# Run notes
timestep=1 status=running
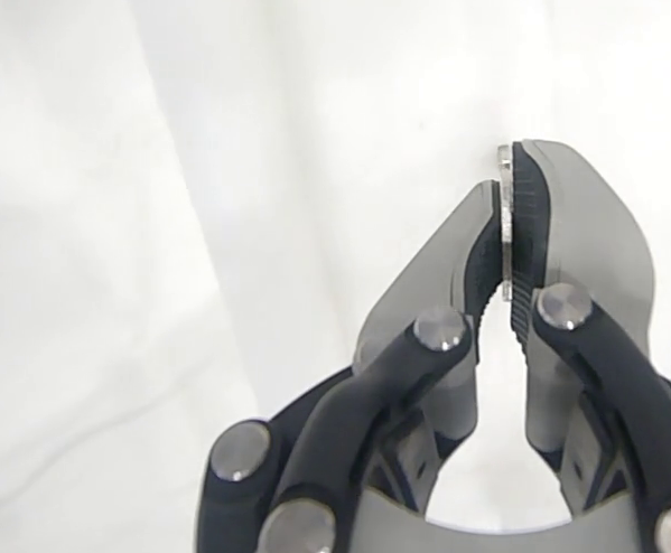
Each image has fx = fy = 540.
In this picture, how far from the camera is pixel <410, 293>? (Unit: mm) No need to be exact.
97 mm.
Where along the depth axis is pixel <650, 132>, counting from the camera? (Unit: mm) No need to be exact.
195 mm.
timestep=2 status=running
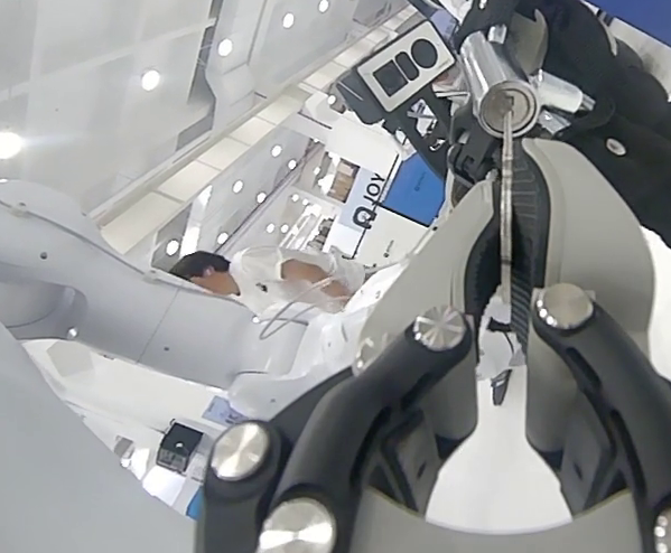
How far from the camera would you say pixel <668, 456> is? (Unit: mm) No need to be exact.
63 mm.
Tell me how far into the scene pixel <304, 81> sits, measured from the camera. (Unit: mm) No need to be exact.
6009 mm.
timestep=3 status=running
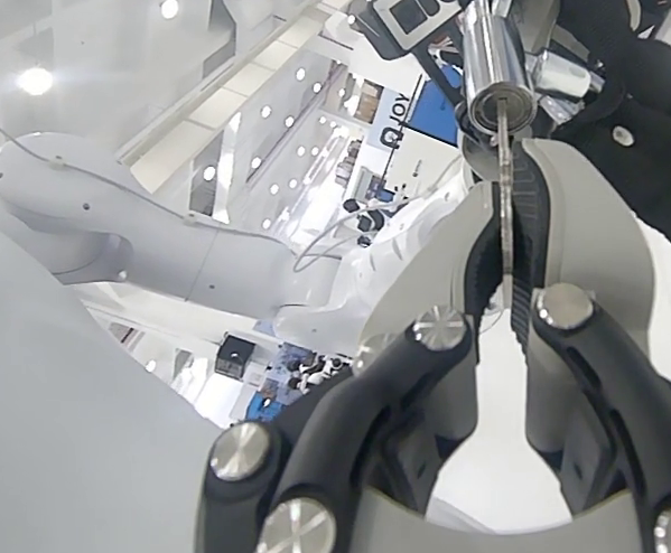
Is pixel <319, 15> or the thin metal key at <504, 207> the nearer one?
The thin metal key at <504, 207>.
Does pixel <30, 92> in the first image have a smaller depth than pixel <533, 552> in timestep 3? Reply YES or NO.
NO.
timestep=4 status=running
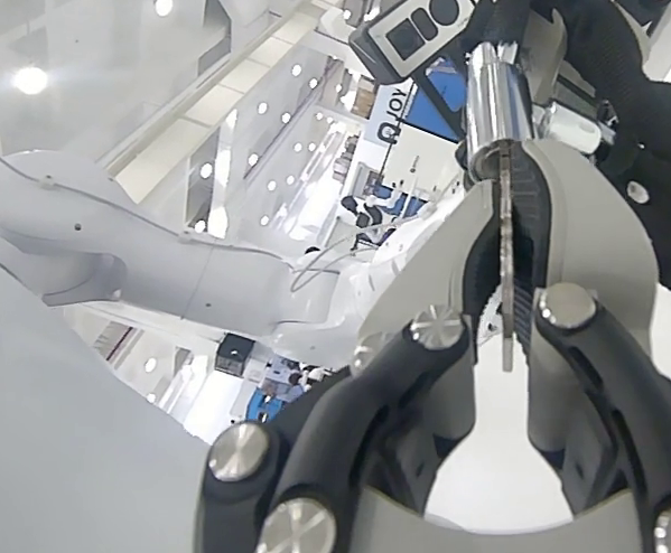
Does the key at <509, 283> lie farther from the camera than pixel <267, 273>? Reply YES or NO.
NO.
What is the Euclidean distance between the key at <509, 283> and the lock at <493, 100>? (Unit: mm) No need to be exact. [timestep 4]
58 mm.
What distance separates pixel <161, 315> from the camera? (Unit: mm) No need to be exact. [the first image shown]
207 mm.
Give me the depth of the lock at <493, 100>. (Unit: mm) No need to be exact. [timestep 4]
137 mm.
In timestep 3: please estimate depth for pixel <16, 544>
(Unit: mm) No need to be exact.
365 mm.
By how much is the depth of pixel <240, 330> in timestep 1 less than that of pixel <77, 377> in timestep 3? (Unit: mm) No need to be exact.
213 mm.
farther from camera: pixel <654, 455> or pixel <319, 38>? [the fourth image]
Pixel <319, 38>.
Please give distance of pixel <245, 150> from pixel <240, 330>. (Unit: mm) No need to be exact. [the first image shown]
65 mm.
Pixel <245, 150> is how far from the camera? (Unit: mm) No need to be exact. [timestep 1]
187 mm.
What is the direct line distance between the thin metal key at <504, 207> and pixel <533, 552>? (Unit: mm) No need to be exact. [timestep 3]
64 mm.
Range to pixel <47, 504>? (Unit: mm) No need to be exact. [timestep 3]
382 mm.
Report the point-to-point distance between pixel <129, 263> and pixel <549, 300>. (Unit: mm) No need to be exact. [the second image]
536 mm.
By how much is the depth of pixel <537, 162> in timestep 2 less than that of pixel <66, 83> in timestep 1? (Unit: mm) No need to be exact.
73 mm.
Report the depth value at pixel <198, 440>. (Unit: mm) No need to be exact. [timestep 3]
464 mm.
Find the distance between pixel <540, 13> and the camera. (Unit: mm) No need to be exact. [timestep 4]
147 mm.
